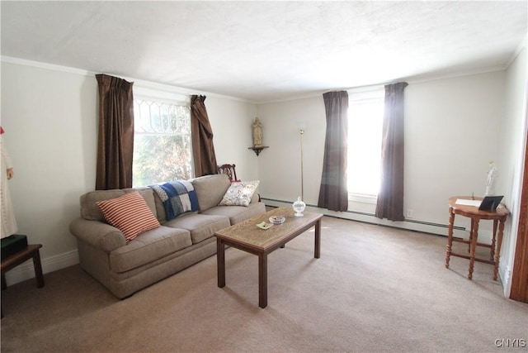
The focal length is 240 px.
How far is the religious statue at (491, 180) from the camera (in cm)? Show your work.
Endpoints: (493, 161), (488, 195)
True size: about 35.8 cm
Size in the image = sqrt((493 - 488)^2 + (195 - 161)^2) = 34 px
Depth = focal length * true size / size in the image = 240 * 35.8 / 34 = 252.7 cm
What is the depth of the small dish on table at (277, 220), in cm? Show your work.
Endpoints: (268, 219), (285, 219)
True size: about 18.7 cm
Size in the image = 285 - 268 = 17 px
Depth = focal length * true size / size in the image = 240 * 18.7 / 17 = 264.0 cm
